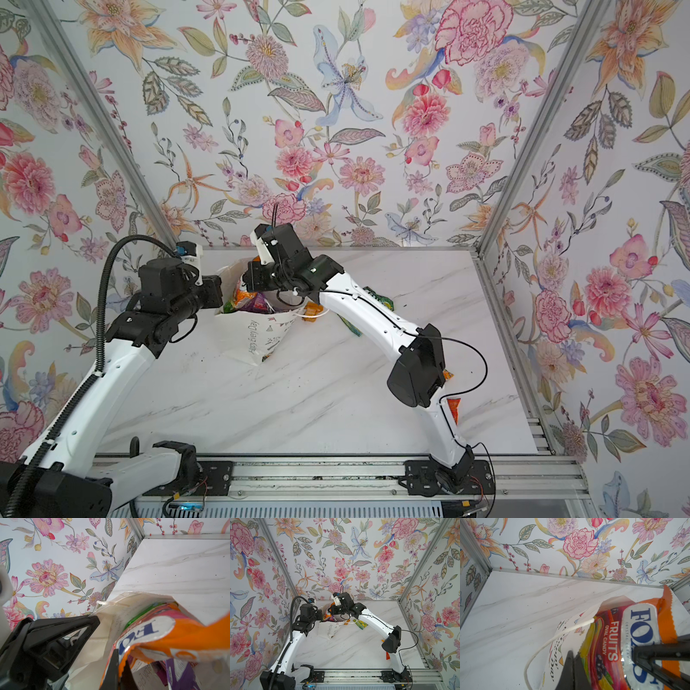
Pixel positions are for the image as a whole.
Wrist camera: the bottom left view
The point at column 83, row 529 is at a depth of 16 inches.
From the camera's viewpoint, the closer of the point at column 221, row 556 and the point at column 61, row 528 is the point at column 221, row 556.
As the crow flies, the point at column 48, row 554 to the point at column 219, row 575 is 23 inches.
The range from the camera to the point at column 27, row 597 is 16 inches.
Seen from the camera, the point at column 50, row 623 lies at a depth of 5 inches.
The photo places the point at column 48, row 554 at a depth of 15 inches.
